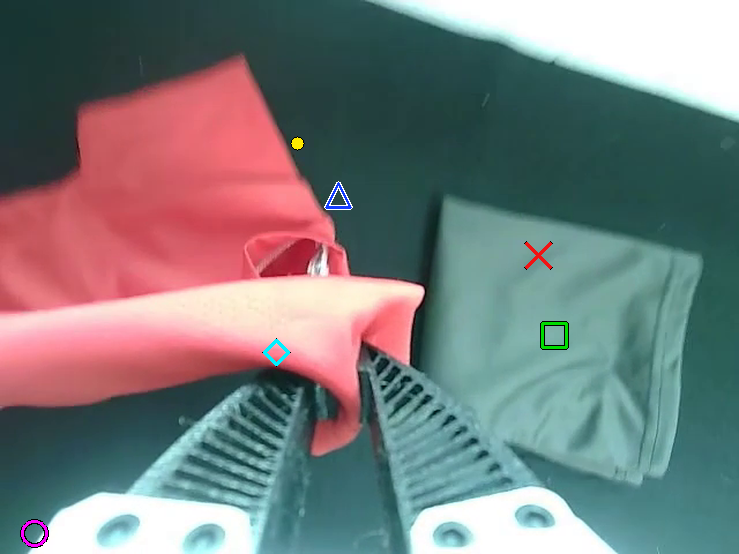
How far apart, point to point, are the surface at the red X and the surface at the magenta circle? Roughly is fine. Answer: 34 cm
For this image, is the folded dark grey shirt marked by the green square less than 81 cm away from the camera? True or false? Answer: True
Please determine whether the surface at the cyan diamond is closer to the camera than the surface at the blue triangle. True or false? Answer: True
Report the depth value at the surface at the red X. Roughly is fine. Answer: 35 cm
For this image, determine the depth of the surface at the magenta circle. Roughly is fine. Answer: 28 cm
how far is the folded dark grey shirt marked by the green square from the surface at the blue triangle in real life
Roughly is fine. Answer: 17 cm
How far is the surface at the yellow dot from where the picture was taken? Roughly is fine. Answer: 36 cm
